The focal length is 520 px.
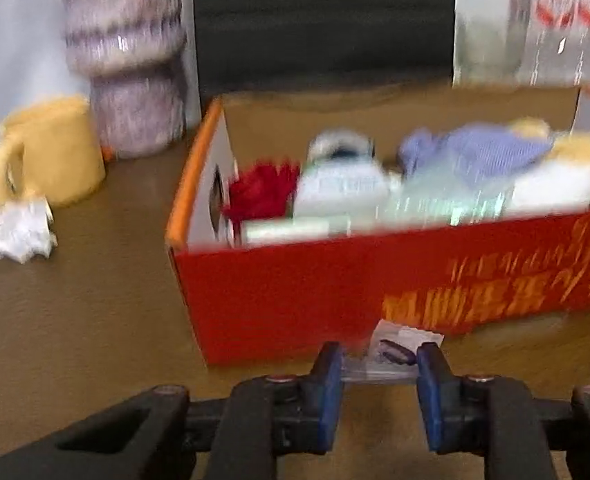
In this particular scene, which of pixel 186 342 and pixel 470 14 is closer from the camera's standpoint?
pixel 186 342

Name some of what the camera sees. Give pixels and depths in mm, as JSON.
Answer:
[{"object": "table", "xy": [5, 353], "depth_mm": 279}]

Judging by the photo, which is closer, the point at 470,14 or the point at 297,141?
the point at 297,141

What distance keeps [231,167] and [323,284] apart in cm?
21.6

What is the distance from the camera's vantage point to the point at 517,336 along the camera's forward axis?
248mm

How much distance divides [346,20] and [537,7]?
0.793 feet

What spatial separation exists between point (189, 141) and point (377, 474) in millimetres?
445

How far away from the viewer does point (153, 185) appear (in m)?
0.469

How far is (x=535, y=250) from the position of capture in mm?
224

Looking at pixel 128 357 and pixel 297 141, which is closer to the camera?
pixel 128 357

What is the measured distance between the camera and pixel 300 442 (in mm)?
98

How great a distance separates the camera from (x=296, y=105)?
41.8 cm

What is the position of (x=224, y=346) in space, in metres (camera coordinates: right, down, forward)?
(-0.035, 0.051, 0.245)

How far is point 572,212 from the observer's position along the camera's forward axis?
0.702 feet

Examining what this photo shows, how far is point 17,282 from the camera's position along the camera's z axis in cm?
34.4

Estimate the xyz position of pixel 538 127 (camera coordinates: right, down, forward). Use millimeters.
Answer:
(184, -86, 357)

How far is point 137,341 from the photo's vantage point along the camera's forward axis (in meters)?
0.282

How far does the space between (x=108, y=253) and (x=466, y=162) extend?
0.264m
